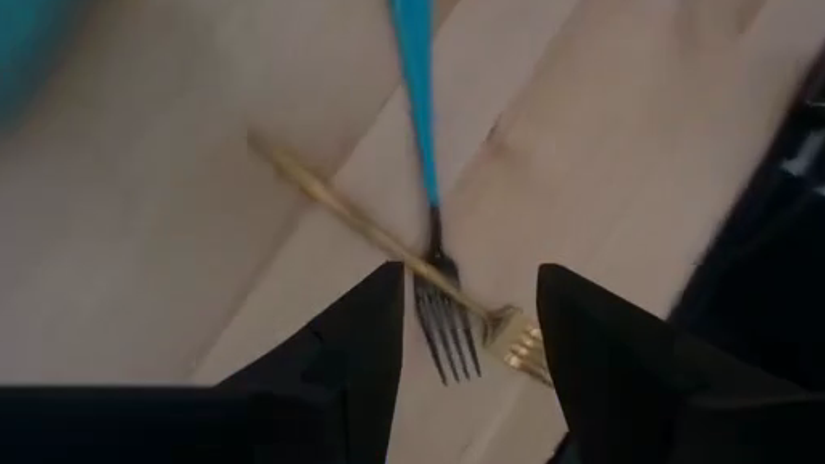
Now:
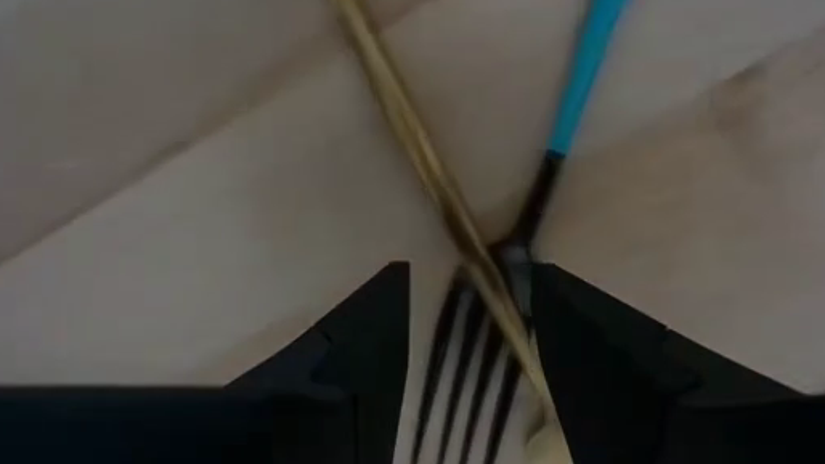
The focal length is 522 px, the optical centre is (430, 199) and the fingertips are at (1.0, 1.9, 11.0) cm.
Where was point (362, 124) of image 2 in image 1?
[337, 233]
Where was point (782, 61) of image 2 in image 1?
[511, 114]
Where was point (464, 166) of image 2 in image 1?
[394, 229]
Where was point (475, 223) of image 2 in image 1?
[410, 252]
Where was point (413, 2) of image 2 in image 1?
[338, 162]
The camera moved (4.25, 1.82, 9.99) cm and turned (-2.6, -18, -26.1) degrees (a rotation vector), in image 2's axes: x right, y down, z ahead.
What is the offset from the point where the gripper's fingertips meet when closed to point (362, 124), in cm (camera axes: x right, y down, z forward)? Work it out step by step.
Match in image 1: (337, 233)
Lens distortion: small
Corrected for the turn = (337, 233) rotated by (2.6, 18, 26.1) degrees = (497, 203)
Disparity in x = 497 - 362 = 135 px
Pixels from centre = 497 - 430 = 67 px
Depth = (focal length * move right - pixels from centre * move ahead) / disparity = (522 * 4.25 - 67 * 9.99) / 135 = (2218.5 - 669.33) / 135 = 1549.17 / 135 = 11.5 cm
Right of the camera = (x - centre x) * depth / focal length = (362 - 430) * 11.5 / 522 = -1.5 cm
Down from the camera = (y - centre y) * depth / focal length = (124 - 199) * 11.5 / 522 = -1.7 cm
Offset = (right, down, depth) - fingertips = (-1.5, -1.7, 11.5) - (1.0, 1.9, 11.0) = (-2.5, -3.6, 0.5) cm
Is that point where the fingertips would close? no
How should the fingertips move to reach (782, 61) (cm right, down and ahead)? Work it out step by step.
Match in image 1: (511, 114)
Lens distortion: small
Corrected for the turn = (511, 114) rotated by (2.6, 18, 26.1) degrees = (730, 169)
Disparity in y = 169 - 61 = 108 px
Pixels from centre = 169 - 199 = -30 px
Depth = (focal length * move down - pixels from centre * move ahead) / disparity = (522 * 1.82 - (-30) * 9.99) / 108 = (950.04 - (-299.7)) / 108 = 1249.74 / 108 = 11.6 cm
Right of the camera = (x - centre x) * depth / focal length = (782 - 430) * 11.6 / 522 = 7.8 cm
Down from the camera = (y - centre y) * depth / focal length = (61 - 199) * 11.6 / 522 = -3.1 cm
Offset = (right, down, depth) - fingertips = (7.8, -3.1, 11.6) - (1.0, 1.9, 11.0) = (6.8, -5.0, 0.6) cm
Is that point where the fingertips would close? no
